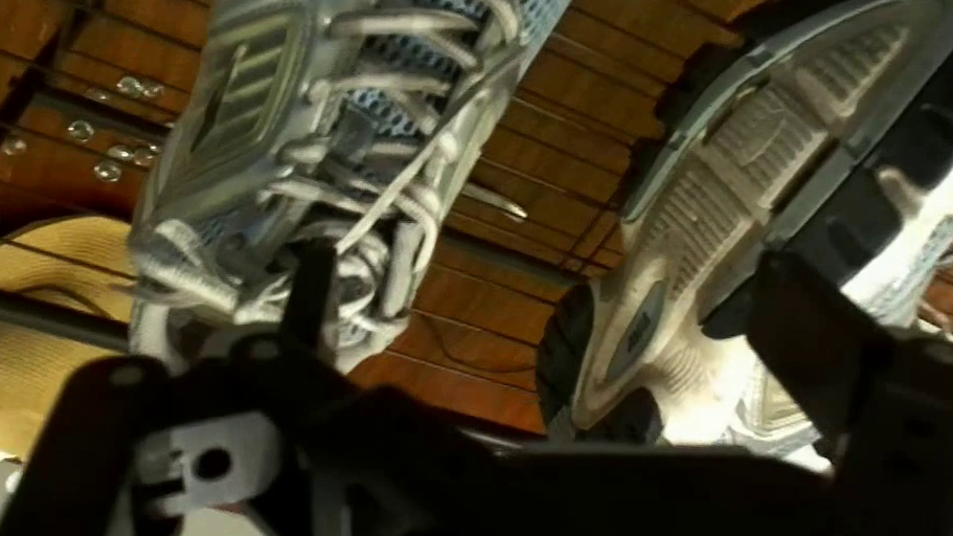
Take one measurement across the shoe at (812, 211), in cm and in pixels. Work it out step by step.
Physical span ≈ 9.7 cm
Edge pixels: (665, 138), (933, 272)
Span in the image = √((933 − 665)² + (272 − 138)²) = 300 px
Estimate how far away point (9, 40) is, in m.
0.607
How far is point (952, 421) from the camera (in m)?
0.092
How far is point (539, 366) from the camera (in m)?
0.381
